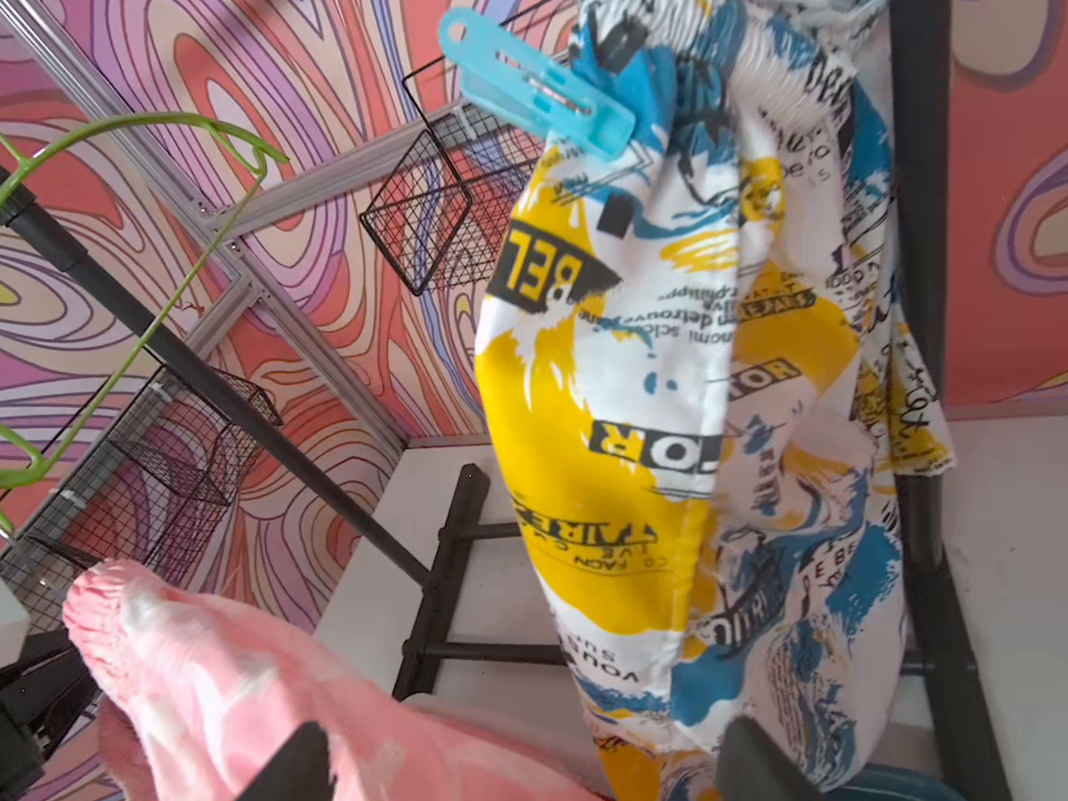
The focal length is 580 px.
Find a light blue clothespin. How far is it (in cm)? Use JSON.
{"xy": [532, 92], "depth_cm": 14.7}
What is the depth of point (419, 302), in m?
0.828
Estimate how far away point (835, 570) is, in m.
0.265
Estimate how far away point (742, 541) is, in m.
0.211
